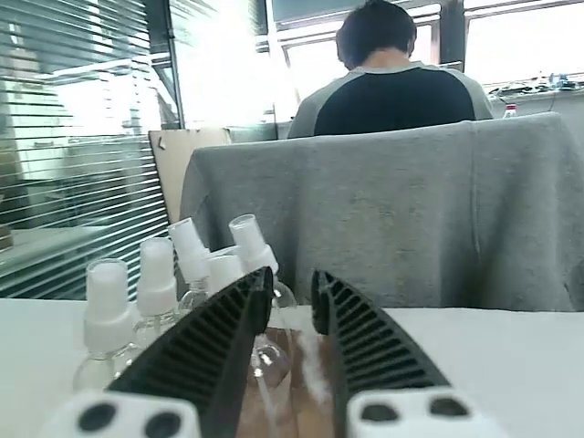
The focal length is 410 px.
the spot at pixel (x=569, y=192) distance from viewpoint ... 0.438 m
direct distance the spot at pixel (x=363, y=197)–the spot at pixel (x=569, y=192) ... 0.216 m
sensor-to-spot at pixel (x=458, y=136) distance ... 0.432 m
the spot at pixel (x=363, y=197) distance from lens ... 0.458 m
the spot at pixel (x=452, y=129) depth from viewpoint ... 0.435 m
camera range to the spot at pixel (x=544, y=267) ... 0.434 m
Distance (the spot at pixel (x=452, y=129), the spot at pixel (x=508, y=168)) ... 0.070 m
